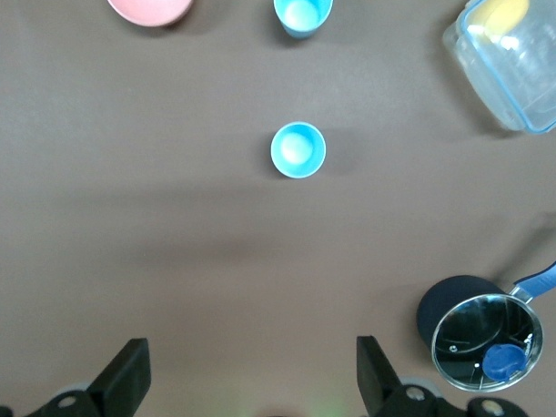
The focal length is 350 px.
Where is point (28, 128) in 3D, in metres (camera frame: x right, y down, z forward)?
(-0.414, -0.132, 0.582)

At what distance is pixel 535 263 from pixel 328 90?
18.20 inches

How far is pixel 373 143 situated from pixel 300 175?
0.131 metres

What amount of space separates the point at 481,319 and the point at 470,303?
0.029 metres

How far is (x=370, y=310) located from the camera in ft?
2.069

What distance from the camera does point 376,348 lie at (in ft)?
0.443

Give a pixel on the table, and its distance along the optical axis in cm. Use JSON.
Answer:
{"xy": [250, 358], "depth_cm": 66.0}

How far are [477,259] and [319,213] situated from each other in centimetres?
28.6

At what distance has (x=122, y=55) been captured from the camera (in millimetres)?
553

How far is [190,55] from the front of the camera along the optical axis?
0.550 metres

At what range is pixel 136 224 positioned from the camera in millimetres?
611

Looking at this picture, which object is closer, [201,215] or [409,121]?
[409,121]

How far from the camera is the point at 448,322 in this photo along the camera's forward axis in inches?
21.71

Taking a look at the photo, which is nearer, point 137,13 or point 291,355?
point 137,13

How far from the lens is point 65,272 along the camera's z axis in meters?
0.635

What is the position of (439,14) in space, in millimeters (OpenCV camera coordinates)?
(242, -290, 524)

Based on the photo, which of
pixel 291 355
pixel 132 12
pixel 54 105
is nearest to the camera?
pixel 132 12

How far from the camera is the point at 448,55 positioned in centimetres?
53.7
